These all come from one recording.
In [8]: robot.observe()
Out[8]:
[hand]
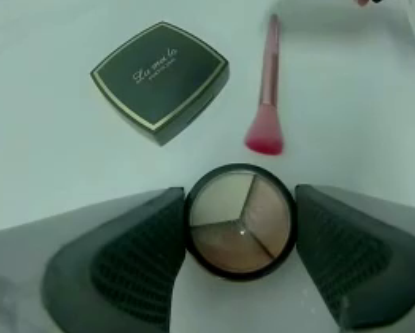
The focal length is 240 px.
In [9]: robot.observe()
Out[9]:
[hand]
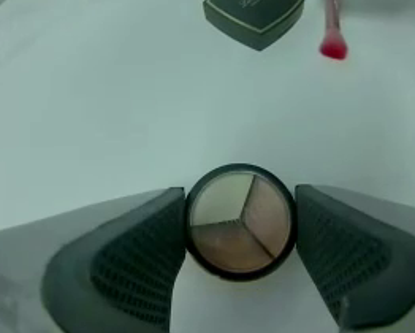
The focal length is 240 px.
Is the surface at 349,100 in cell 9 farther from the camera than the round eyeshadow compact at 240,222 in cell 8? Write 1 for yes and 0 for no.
1
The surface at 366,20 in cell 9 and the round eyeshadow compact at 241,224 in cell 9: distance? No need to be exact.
around 20 cm
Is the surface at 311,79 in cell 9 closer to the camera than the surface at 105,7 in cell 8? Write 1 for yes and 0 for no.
1
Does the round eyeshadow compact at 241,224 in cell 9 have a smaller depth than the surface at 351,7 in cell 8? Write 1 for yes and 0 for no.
1
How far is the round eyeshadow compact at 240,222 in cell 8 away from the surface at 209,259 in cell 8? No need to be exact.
around 2 cm
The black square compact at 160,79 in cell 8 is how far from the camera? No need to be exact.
around 13 cm
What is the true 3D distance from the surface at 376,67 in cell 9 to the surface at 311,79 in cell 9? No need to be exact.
around 6 cm
